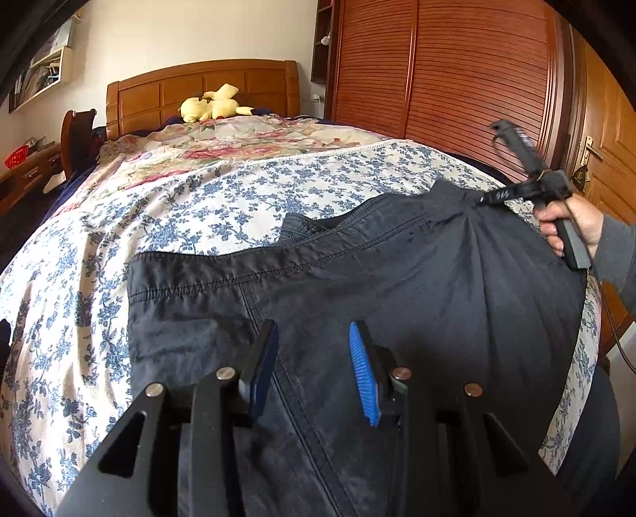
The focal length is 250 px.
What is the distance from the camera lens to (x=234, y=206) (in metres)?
0.414

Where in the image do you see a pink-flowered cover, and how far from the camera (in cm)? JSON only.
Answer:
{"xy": [223, 143], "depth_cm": 93.1}

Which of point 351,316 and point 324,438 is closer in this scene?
point 324,438

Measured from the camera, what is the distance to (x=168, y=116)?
3.872 feet

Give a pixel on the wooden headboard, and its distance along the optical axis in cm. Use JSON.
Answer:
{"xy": [207, 86], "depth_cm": 121.8}

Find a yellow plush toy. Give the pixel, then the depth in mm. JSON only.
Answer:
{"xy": [213, 104], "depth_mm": 1200}

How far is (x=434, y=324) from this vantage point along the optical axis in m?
0.172

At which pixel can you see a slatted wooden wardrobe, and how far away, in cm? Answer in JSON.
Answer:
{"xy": [437, 80], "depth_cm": 73.8}

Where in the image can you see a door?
(608, 159)

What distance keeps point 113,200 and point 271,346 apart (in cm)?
62.5

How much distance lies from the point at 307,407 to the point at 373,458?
0.160ft

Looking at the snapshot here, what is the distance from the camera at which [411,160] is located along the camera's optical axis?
0.685 meters

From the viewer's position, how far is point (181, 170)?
23.51 inches

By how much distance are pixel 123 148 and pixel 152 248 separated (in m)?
1.147

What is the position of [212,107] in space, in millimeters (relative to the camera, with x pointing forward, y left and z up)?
(1197, 645, 984)

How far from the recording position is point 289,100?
1.565 meters

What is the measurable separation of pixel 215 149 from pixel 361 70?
1.004 metres

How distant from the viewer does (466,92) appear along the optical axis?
656mm

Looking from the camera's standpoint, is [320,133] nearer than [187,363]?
No

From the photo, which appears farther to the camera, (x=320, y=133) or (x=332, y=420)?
(x=320, y=133)

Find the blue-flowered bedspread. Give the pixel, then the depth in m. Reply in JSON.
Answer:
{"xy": [199, 207], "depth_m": 0.407}

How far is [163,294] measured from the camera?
169mm

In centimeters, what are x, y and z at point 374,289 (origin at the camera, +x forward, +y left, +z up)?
(20.8, -5.1, -2.2)
